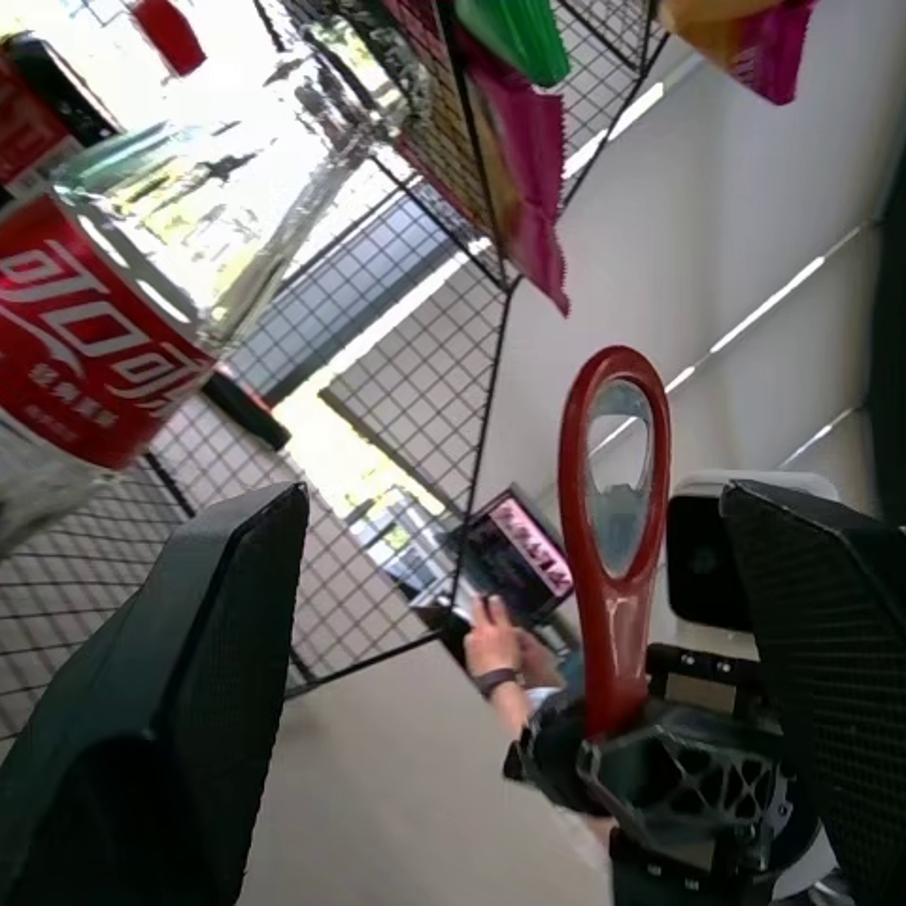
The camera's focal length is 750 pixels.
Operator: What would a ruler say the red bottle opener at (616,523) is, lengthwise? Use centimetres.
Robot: That's around 7.2 cm.
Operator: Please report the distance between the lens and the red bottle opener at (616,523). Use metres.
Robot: 0.145 m from the camera.
